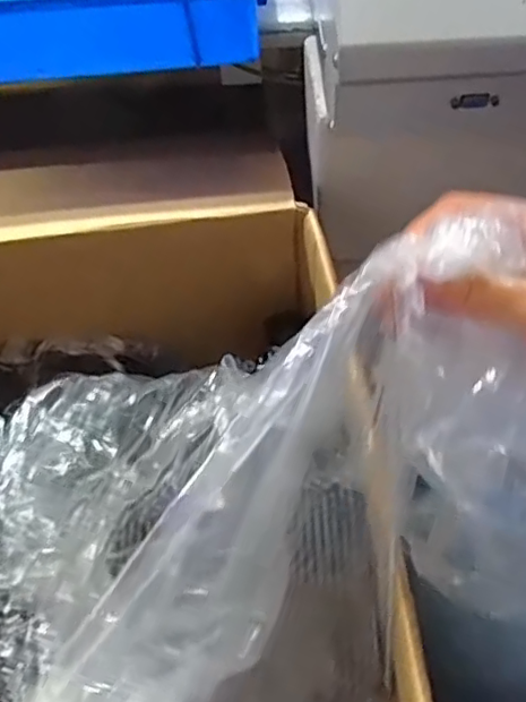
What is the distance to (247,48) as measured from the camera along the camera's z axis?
1.542ft

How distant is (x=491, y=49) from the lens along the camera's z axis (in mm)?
333

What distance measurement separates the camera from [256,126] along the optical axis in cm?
68.6

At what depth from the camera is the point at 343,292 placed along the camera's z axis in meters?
0.260

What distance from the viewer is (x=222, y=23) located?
442 millimetres

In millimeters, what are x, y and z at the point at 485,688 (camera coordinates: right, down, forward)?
(151, 220, 433)

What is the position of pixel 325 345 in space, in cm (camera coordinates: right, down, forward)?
(2.7, -0.3, 26.2)

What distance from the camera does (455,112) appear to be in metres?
0.390

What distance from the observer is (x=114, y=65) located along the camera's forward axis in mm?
477

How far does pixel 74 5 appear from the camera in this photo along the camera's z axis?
0.430 meters

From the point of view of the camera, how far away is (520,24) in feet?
1.070
